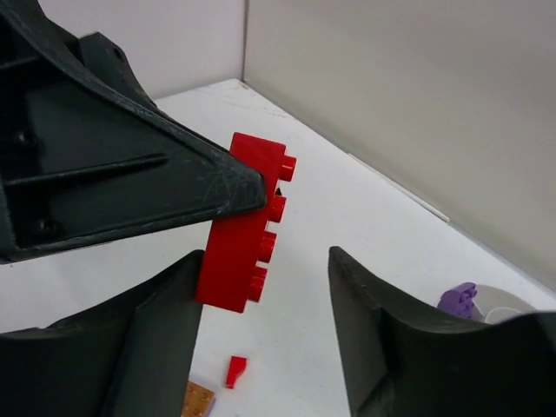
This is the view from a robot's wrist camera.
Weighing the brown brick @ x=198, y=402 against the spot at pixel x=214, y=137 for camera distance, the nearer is the brown brick @ x=198, y=402.
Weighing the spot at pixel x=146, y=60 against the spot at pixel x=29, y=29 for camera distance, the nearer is the spot at pixel x=29, y=29.
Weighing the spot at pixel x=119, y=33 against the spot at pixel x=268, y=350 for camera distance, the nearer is the spot at pixel x=268, y=350.
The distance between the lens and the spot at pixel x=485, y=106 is 51 cm.
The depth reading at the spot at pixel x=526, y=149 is 49 cm.
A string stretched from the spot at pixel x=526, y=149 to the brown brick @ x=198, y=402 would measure 54 cm.
